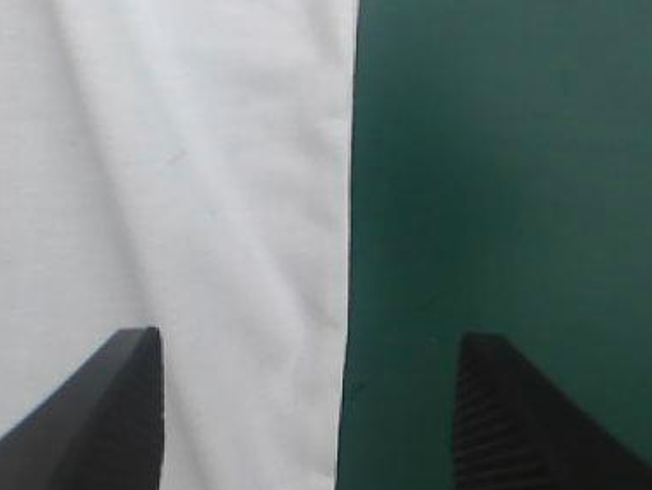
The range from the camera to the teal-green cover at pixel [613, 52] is 23.1 centimeters.
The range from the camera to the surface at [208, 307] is 24.6 centimeters.
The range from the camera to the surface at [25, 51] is 23.9 centimeters.
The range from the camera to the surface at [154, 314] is 24.6 centimeters.
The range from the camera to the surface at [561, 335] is 24.8 centimeters.
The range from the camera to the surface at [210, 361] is 25.1 centimeters.
